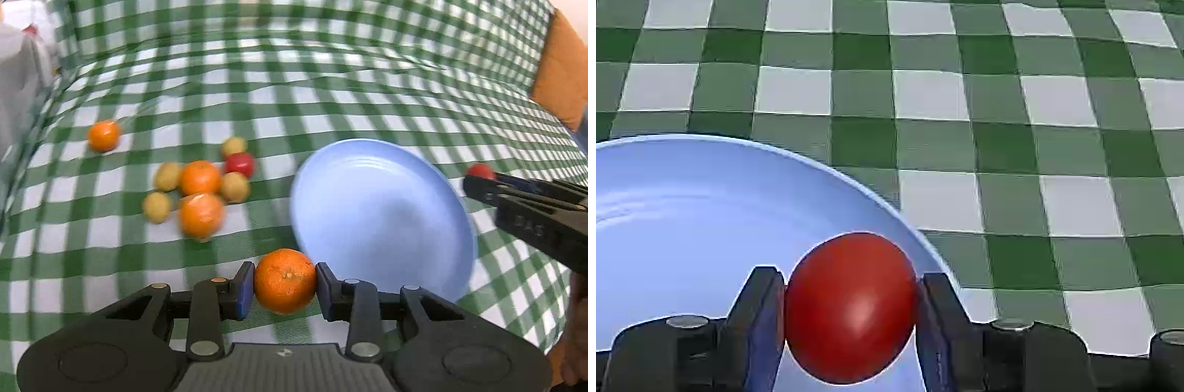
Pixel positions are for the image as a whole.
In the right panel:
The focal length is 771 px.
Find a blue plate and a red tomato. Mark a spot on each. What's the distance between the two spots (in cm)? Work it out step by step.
Blue plate: pixel (611, 230), depth: about 27.9 cm
Red tomato: pixel (851, 306), depth: about 12.7 cm
Gap in the image plane: about 9.2 cm
Depth gap = 27.9 - 12.7 = 15.2 cm
Straight-line distance = sqrt(gap in the image plane^2 + depth gap^2) = sqrt(9.2^2 + 15.2^2) = 17.8 cm
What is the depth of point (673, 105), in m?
0.332
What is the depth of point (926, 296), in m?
0.124
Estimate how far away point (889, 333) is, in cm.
12.7
